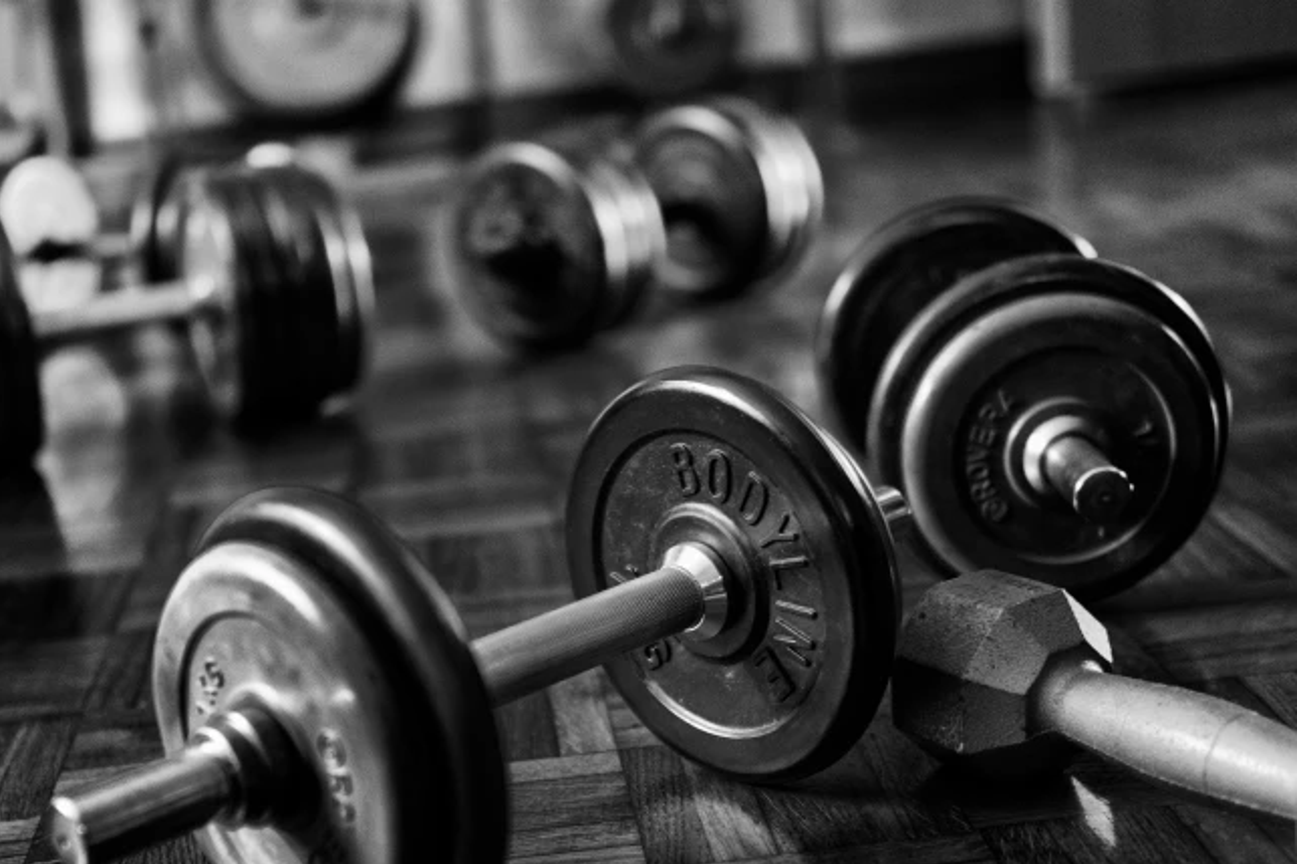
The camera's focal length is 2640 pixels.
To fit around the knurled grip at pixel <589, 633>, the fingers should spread 2.3 centimeters.
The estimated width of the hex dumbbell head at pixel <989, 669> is 7.1 centimeters.
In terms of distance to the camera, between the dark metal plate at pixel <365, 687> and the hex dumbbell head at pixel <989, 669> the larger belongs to the hex dumbbell head.
